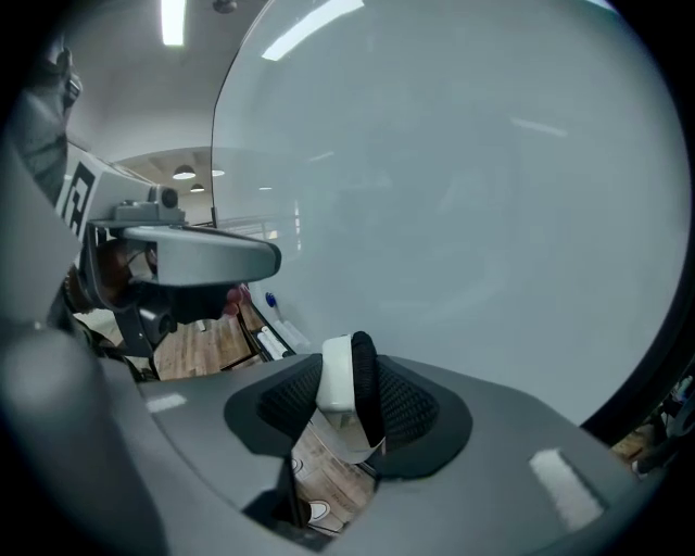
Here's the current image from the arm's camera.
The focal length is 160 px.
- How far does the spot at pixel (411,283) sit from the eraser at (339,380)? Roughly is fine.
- 78 mm
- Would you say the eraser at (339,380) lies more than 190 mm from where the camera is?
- no
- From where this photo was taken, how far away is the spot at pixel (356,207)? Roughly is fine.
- 125 mm
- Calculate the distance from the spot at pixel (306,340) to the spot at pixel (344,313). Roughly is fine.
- 118 mm
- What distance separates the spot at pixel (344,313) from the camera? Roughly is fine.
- 166 mm
